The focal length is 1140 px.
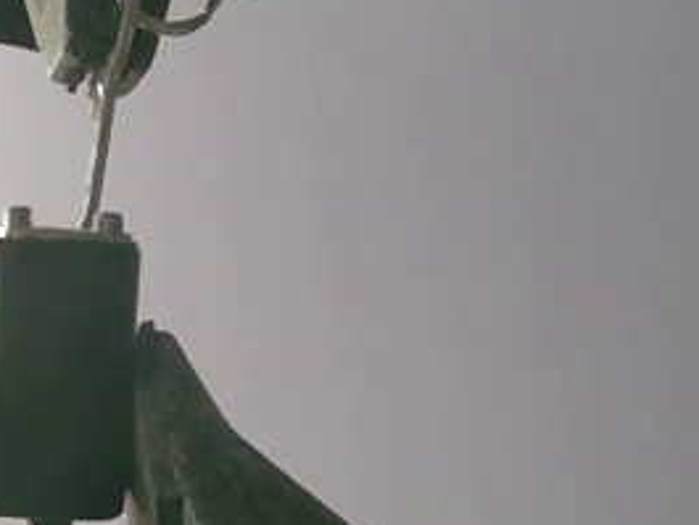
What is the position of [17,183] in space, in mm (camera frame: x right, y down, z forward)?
(-259, -62, 865)

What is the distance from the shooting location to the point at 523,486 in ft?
2.550

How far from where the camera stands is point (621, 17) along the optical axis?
84.7cm

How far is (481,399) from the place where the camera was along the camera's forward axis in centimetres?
79.3

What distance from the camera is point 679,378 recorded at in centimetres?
78.5

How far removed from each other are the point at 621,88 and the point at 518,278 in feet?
0.490

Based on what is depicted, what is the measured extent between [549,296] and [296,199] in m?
0.182

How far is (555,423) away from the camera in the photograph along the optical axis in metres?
0.785

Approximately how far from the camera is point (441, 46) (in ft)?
2.809

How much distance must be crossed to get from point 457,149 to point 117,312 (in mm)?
721

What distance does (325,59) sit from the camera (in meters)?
0.862

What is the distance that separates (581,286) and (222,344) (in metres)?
0.241

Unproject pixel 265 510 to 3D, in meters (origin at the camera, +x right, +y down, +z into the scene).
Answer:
(-0.006, 0.017, 0.081)

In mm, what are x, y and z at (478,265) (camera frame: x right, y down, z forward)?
(82, 1, 814)

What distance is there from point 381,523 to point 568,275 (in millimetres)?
205

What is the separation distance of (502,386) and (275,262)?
173 mm

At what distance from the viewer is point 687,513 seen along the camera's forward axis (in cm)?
76.5

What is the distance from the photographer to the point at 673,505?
0.768 metres
